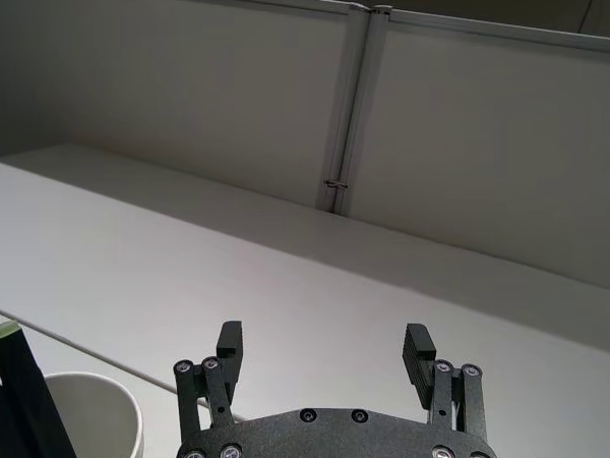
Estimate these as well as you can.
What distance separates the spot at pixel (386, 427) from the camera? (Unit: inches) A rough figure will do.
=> 4in
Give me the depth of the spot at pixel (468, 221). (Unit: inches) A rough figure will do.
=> 29in
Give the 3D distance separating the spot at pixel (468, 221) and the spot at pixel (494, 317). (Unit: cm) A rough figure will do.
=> 22cm
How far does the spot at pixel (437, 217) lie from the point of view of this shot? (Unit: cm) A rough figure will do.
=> 76cm
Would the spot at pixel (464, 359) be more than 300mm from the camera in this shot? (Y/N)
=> Y
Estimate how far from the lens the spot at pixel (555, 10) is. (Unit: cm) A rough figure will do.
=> 183cm
